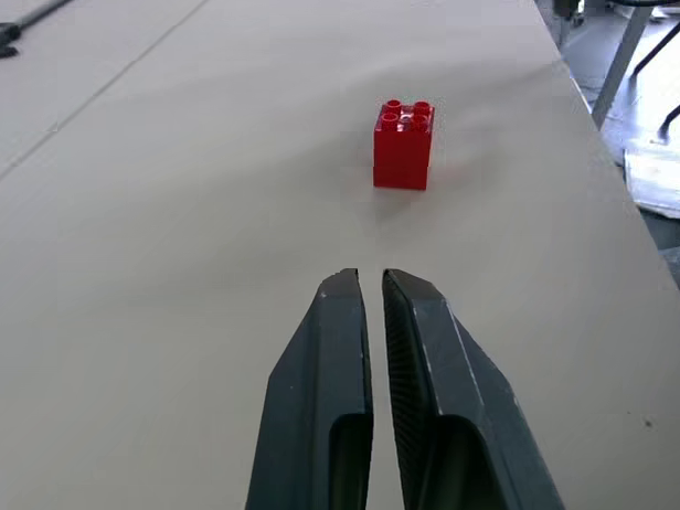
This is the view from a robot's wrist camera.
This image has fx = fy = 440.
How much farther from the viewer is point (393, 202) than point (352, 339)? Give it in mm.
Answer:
The depth gap between point (352, 339) and the farther point (393, 202) is 192 mm.
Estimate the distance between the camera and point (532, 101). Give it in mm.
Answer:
Point (532, 101) is at a depth of 335 mm.
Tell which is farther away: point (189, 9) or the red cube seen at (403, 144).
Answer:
Of point (189, 9) and the red cube seen at (403, 144), the one with the larger depth is point (189, 9).
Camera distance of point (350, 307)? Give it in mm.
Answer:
As far as I can tell, point (350, 307) is 72 mm from the camera.
